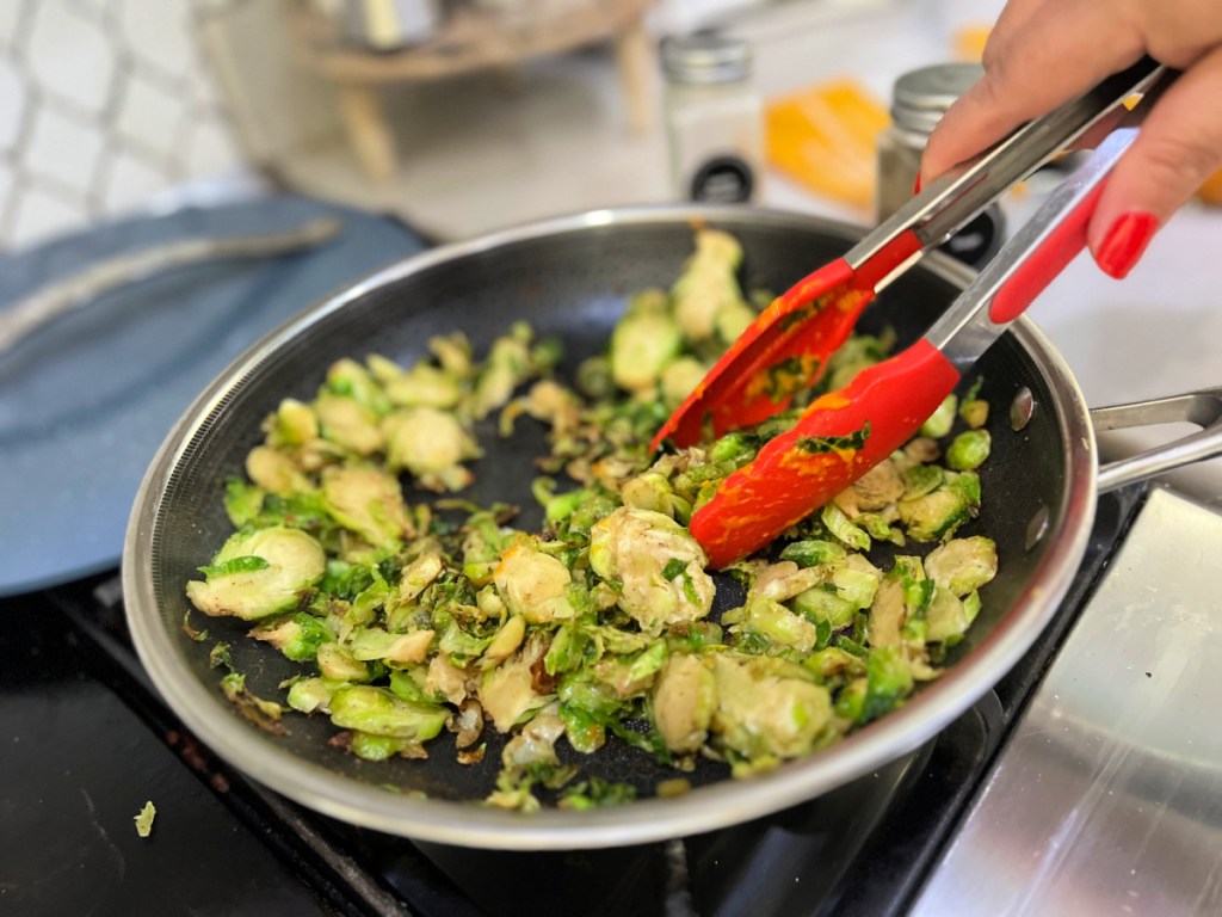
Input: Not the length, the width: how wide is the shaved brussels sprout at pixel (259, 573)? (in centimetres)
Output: About 2.7 centimetres, judging by the image.
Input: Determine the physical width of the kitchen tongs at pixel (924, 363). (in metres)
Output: The kitchen tongs at pixel (924, 363): about 0.051 metres.
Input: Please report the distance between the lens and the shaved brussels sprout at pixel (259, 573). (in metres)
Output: Approximately 0.367 metres.
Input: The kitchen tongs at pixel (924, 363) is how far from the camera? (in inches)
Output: The depth is 13.2 inches.
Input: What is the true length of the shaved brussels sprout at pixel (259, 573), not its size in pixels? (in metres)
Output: Somewhere around 0.043 metres.
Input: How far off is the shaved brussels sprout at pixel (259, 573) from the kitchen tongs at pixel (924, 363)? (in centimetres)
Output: It's about 20.8 centimetres.
